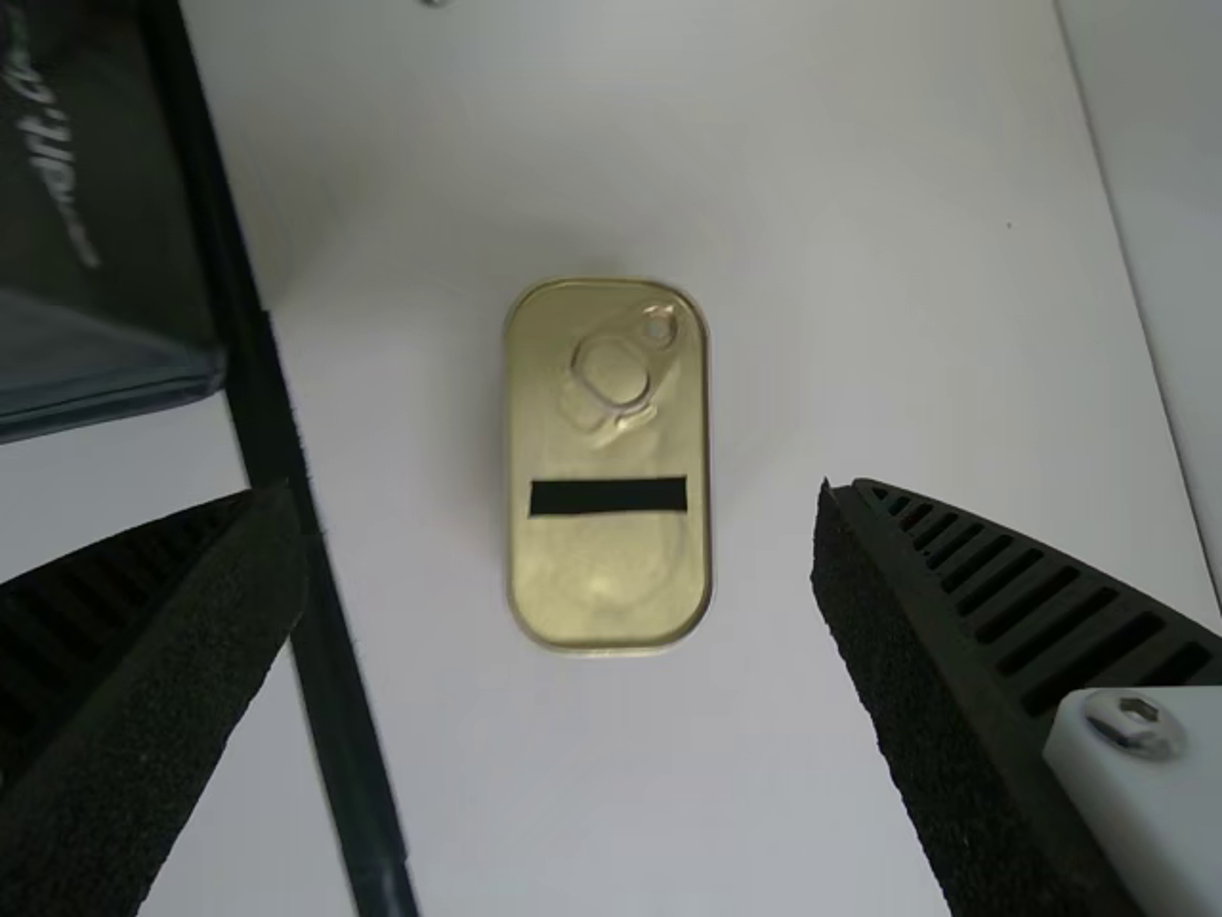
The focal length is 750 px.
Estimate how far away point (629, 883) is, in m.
0.243
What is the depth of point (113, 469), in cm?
22.6
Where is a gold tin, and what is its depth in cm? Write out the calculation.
Pixel: (604, 354)
Opposite edges: (605, 279), (611, 649)
Size in the image = √((611 - 605)² + (649 - 279)²) = 370 px
Real size ≈ 9.6 cm
Depth = focal length × real size / size in the image = 750 × 9.6 / 370 = 19.5 cm
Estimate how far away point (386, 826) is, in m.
0.233
